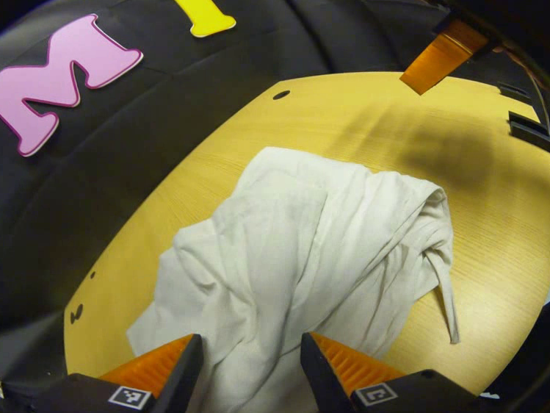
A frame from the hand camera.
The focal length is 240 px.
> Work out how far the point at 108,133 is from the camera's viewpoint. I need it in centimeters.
41.2 centimeters
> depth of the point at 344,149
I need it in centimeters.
30.6 centimeters
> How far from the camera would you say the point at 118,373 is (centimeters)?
6.0 centimeters
